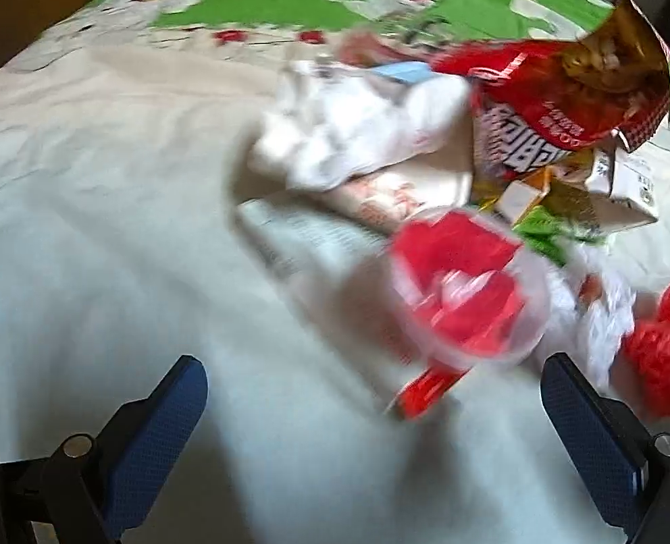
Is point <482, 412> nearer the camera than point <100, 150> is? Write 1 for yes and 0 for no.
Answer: 1
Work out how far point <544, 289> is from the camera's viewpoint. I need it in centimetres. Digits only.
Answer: 12.1
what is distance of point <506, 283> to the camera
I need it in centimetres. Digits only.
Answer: 12.2
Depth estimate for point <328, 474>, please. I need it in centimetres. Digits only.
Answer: 12.4
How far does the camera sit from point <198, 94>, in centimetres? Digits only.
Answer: 23.9
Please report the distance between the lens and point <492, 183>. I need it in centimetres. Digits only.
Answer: 15.2
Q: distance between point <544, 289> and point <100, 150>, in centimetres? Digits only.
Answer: 23.3
